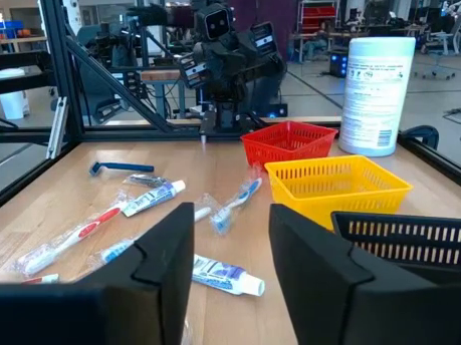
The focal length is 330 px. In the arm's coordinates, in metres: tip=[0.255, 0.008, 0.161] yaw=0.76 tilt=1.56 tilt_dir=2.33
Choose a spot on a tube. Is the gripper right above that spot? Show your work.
Tube: at (167, 191)
Where the gripper would land: below the image
Offset right in the image ≈ -0.075 m
Offset up in the image ≈ 0.348 m
Image right, in the arm's axes = (cos(yaw), sin(yaw)) = (cos(0.76), sin(0.76)) = (0.725, 0.689)
Image up, in the arm's axes = (-sin(yaw), cos(yaw)) = (-0.689, 0.725)
Move = offset right × image right + offset up × image up = -0.075 × (0.725, 0.689) + 0.348 × (-0.689, 0.725) = (-0.294, 0.201) m
Target = tip + move = (0.255, 0.008) + (-0.294, 0.201) = (-0.039, 0.209) m
Length of the move = √((-0.294)² + 0.201²) = 0.356 m
Lined up (within 0.02 m)? 0.356 ≥ 0.02, so no
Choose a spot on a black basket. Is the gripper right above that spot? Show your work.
Black basket: at (454, 250)
Where the gripper would land: below the image
Offset right in the image ≈ 0.239 m
Offset up in the image ≈ 0.183 m
Image right, in the arm's axes = (cos(yaw), sin(yaw)) = (cos(0.76), sin(0.76)) = (0.725, 0.689)
Image up, in the arm's axes = (-sin(yaw), cos(yaw)) = (-0.689, 0.725)
Move = offset right × image right + offset up × image up = 0.239 × (0.725, 0.689) + 0.183 × (-0.689, 0.725) = (0.047, 0.297) m
Target = tip + move = (0.255, 0.008) + (0.047, 0.297) = (0.302, 0.305) m
Length of the move = √(0.047² + 0.297²) = 0.301 m
Lined up (within 0.02 m)? 0.301 ≥ 0.02, so no
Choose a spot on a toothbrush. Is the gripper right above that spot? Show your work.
Toothbrush: at (41, 261)
Where the gripper would land: below the image
Offset right in the image ≈ -0.200 m
Offset up in the image ≈ 0.200 m
Image right, in the arm's axes = (cos(yaw), sin(yaw)) = (cos(0.76), sin(0.76)) = (0.725, 0.689)
Image up, in the arm's axes = (-sin(yaw), cos(yaw)) = (-0.689, 0.725)
Move = offset right × image right + offset up × image up = -0.200 × (0.725, 0.689) + 0.200 × (-0.689, 0.725) = (-0.283, 0.007) m
Target = tip + move = (0.255, 0.008) + (-0.283, 0.007) = (-0.028, 0.015) m
Length of the move = √((-0.283)² + 0.007²) = 0.283 m
Lined up (within 0.02 m)? 0.283 ≥ 0.02, so no
